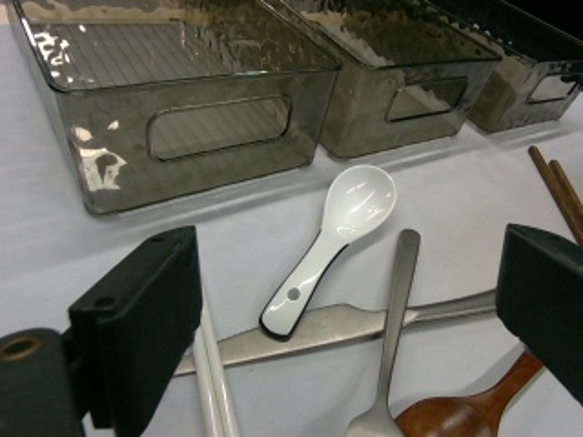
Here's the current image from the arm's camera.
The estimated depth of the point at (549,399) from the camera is 0.19 meters.
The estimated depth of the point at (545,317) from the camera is 0.08 meters.
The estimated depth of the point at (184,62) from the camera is 0.35 meters.
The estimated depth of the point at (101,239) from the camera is 0.21 meters.
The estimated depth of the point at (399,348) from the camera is 0.19 meters.
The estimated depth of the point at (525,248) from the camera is 0.08 meters.
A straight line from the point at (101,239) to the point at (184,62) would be 0.21 meters long.
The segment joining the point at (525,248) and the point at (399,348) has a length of 0.12 meters.
